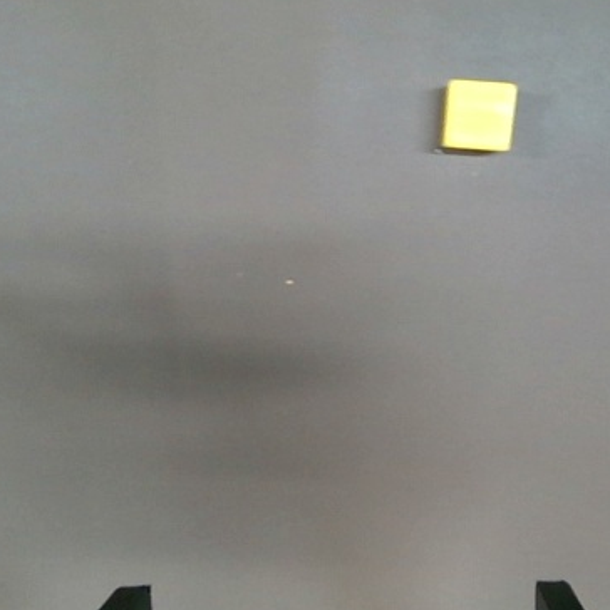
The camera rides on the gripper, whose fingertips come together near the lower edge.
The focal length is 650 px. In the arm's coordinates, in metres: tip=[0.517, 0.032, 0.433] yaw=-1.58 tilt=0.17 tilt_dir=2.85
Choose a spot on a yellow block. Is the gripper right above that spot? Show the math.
Yellow block: at (478, 109)
Going straight down, the gripper lands at: (393, 289)
Gap right in the image ≈ 0.068 m
Gap up in the image ≈ 0.148 m
Image right, in the arm's axes = (cos(yaw), sin(yaw)) = (cos(-1.58), sin(-1.58)) = (-0.009, -1.000)
Image up, in the arm's axes = (-sin(yaw), cos(yaw)) = (1.000, -0.009)
Move = gap right × image right + gap up × image up = 0.068 × (-0.009, -1.000) + 0.148 × (1.000, -0.009) = (0.147, -0.069) m
Target = tip + move = (0.517, 0.032) + (0.147, -0.069) = (0.664, -0.037) m
Distance to move = √(0.147² + (-0.069)²) = 0.162 m
Lined up (within 0.02 m)? 0.162 ≥ 0.02, so no
